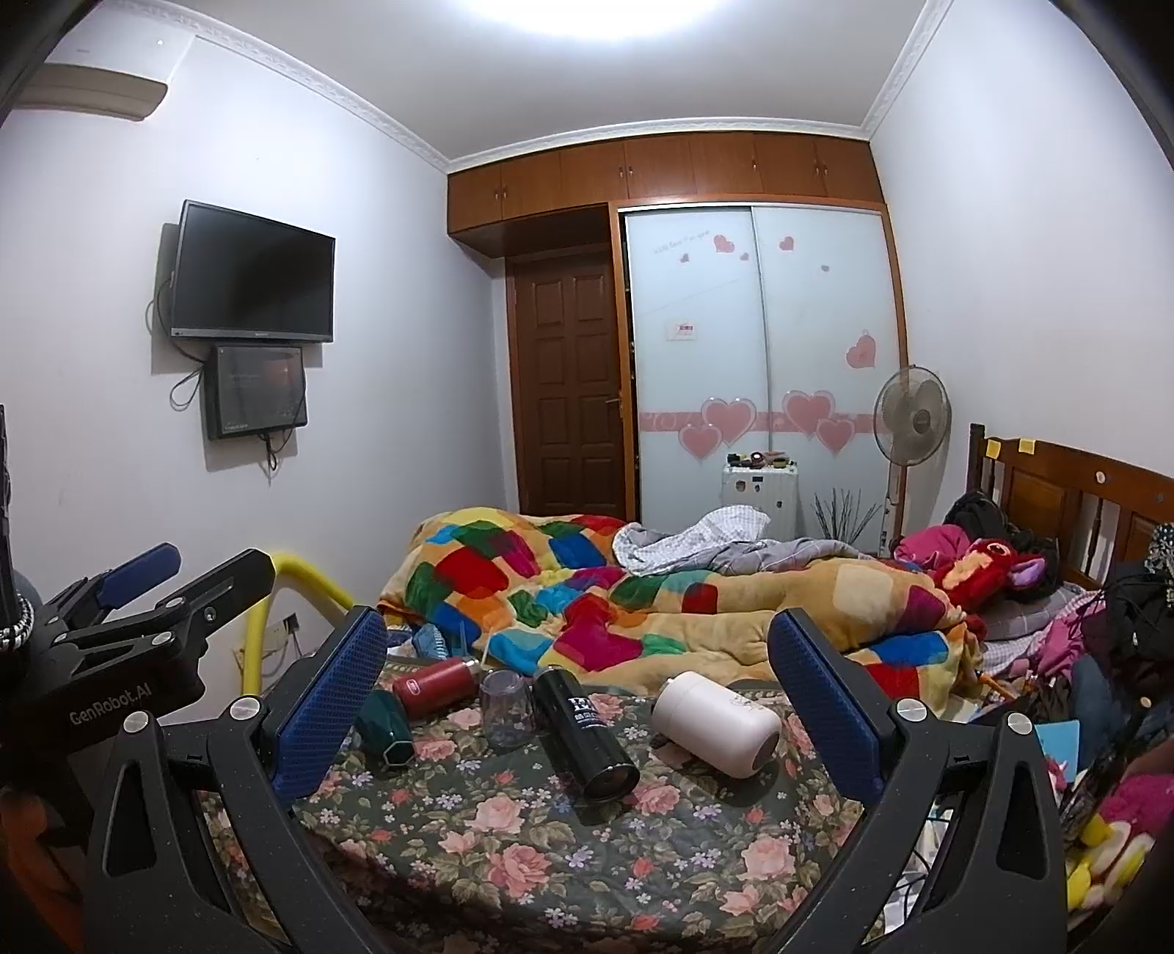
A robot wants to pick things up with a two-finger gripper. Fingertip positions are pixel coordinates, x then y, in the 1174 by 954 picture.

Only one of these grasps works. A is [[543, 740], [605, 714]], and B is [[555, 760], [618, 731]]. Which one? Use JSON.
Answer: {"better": "A", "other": "off_balance"}

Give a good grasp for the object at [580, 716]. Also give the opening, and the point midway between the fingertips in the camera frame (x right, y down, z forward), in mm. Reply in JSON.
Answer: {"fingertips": [[540, 736], [603, 709]], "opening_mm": 86, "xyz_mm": [1, 281, 485]}

